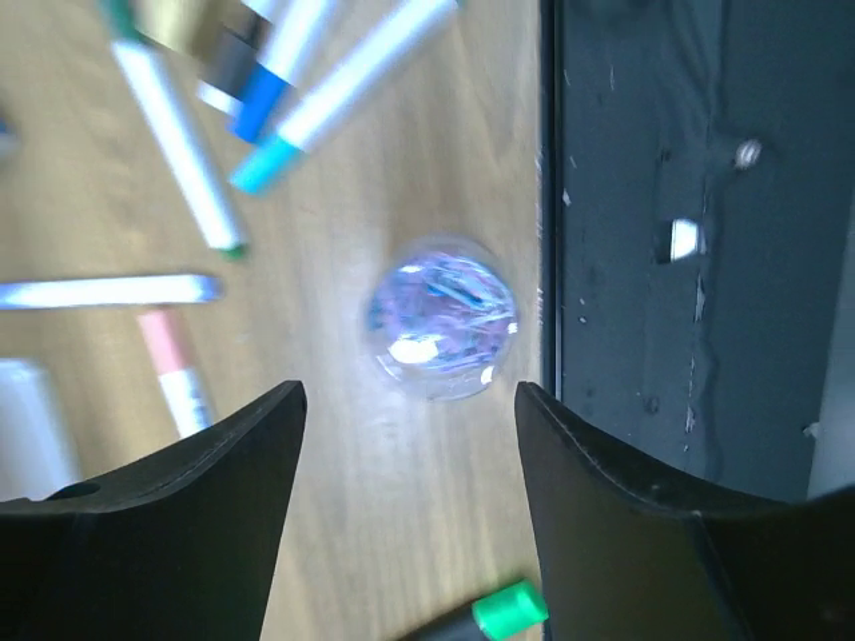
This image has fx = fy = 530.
**Along the approach axis only, how far from the fingertips to the pink highlighter, in metres? Tell me briefly.**
About 0.062 m, forward only.

**Is the pink highlighter located on the left relative to the gripper in this image? Write 1 for yes and 0 for no.**
1

